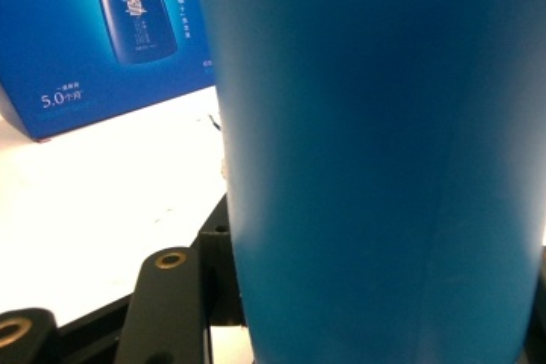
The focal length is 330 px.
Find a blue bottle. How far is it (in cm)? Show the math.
Pixel: (137, 18)
Endpoints: (110, 35), (169, 20)
Span in the image = sqrt((169 - 110)^2 + (35 - 20)^2) = 61 px
Real span ≈ 6.1 cm
Distance from the camera = focal length * real span / span in the image = 330 * 6.1 / 61 = 33.0 cm
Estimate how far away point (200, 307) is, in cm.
6.2
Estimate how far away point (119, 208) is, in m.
0.210
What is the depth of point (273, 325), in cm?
6.1
